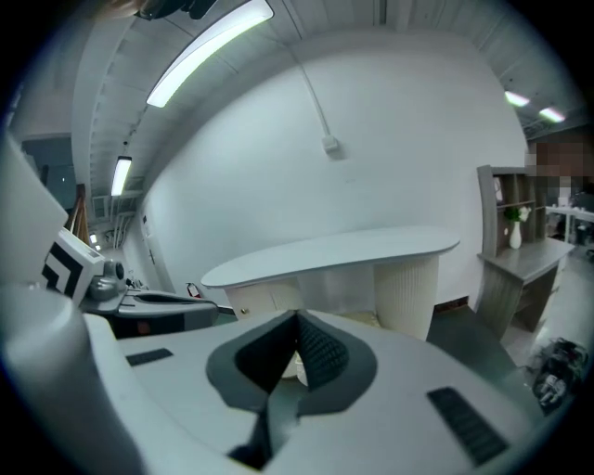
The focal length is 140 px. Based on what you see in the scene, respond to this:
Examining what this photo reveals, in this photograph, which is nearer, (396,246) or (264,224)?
(396,246)

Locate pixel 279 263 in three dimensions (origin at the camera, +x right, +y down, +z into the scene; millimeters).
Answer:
(-80, 100, 583)

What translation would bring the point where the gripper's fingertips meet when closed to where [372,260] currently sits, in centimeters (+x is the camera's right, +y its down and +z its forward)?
(23.0, 1.0, 28.4)

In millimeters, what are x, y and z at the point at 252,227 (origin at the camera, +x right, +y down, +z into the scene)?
(-379, -96, 1122)

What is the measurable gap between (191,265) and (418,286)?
2.197 meters

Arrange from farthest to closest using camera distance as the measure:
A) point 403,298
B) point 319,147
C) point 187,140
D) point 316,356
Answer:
point 187,140
point 319,147
point 403,298
point 316,356

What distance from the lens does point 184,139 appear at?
1200mm

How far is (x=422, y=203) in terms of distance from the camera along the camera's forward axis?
695mm

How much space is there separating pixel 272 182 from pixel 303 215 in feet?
1.144

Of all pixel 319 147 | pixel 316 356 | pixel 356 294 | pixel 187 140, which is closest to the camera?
pixel 316 356

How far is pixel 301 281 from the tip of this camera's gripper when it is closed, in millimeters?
1009

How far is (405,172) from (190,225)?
2.079 meters

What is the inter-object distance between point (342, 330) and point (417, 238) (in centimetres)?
56.5

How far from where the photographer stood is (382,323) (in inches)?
21.85

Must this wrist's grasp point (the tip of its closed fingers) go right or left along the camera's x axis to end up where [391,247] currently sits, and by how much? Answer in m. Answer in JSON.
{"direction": "right", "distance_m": 0.331}

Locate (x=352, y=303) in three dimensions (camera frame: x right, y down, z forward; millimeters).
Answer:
(414, 499, 987)

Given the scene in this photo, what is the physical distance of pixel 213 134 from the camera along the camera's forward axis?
1059 millimetres

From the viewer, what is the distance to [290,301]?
646 mm

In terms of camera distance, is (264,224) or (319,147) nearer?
(319,147)

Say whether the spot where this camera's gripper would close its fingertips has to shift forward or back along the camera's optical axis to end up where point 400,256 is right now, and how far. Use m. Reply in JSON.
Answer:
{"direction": "forward", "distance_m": 0.251}

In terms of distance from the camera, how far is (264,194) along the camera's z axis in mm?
1027

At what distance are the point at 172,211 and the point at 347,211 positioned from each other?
216.1 cm

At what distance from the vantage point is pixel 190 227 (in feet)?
4.651

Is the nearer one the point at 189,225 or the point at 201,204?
the point at 201,204

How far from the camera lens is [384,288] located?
1.661 ft

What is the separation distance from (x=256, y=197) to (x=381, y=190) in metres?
0.897

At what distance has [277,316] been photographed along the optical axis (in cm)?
9.6
